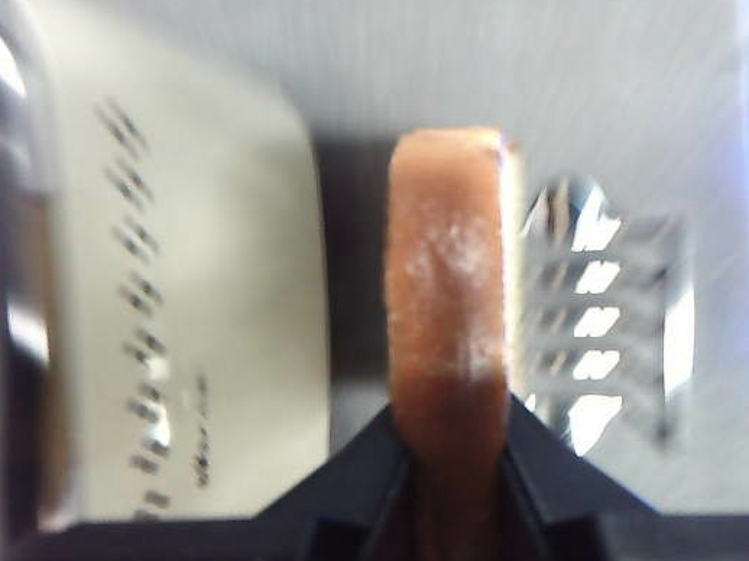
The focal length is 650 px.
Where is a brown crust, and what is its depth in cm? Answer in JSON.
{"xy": [447, 272], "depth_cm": 9.2}
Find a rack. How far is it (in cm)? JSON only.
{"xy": [603, 315], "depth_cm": 28.6}
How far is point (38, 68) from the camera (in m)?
0.141
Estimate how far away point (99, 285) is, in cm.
15.3
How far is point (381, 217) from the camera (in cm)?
30.4
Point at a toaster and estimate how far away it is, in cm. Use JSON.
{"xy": [185, 301], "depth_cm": 18.7}
